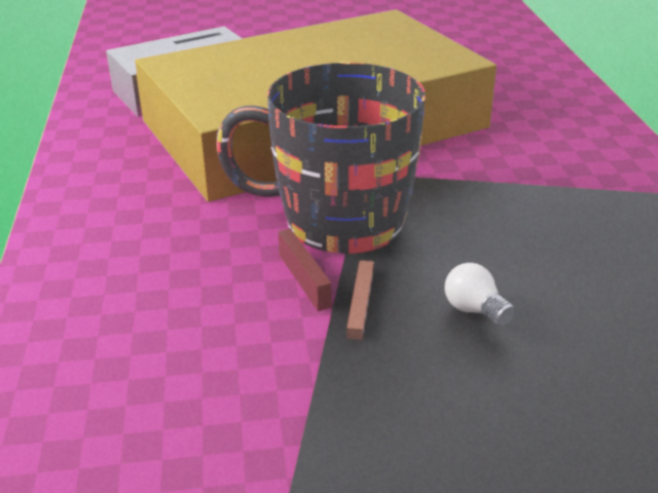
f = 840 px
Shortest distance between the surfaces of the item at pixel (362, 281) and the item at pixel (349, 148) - 1.8 centimetres
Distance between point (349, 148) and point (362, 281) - 8.1 centimetres
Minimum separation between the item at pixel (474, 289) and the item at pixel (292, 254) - 6.7 centimetres
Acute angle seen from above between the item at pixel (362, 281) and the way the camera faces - 8 degrees
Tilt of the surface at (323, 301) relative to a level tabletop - 90 degrees
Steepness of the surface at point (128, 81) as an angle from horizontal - 89 degrees
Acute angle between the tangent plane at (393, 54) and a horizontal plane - 0 degrees
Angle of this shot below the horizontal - 34 degrees
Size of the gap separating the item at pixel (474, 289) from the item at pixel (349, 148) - 6.1 centimetres
